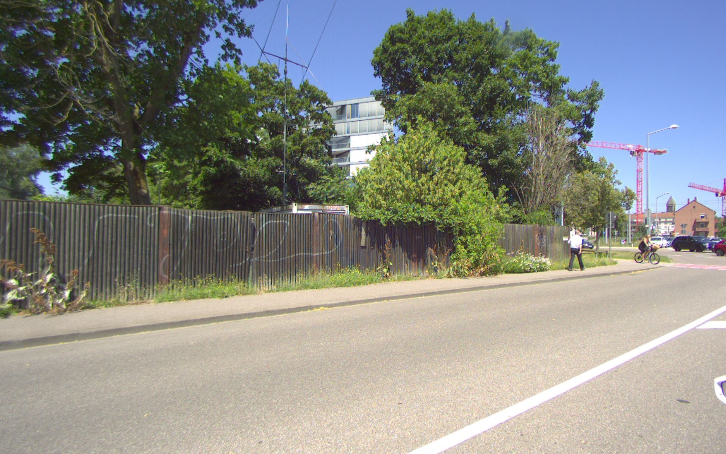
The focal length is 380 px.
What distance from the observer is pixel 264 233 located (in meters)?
10.2

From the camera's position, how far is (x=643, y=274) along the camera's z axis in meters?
15.5

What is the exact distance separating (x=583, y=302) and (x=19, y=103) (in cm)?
1768

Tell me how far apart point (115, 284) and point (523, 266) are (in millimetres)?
14275

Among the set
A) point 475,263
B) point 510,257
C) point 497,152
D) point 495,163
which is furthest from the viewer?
point 497,152

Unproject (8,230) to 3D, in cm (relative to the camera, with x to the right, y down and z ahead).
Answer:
(-671, 6, 721)

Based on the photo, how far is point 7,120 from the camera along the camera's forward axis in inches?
508

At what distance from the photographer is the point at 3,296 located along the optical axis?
7.07 meters

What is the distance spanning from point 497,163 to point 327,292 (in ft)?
54.1

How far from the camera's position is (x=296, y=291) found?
9.55 meters

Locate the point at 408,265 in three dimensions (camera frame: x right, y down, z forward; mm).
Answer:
(1591, 1306, 13391)

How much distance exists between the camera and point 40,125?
14534mm

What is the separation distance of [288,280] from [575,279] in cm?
995

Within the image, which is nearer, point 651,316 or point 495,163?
point 651,316

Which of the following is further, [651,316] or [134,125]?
[134,125]

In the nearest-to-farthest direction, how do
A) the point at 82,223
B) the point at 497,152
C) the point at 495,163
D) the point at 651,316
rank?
the point at 651,316
the point at 82,223
the point at 495,163
the point at 497,152

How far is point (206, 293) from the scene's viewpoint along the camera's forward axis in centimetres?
891

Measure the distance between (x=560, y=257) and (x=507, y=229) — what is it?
14.1ft

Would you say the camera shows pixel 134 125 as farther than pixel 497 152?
No

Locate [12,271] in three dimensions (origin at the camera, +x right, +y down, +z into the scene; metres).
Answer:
(-6.61, 0.82, 7.18)

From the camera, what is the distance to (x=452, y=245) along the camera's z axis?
48.6 feet

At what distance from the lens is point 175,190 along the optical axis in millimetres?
43038

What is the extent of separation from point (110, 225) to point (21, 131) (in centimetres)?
1067
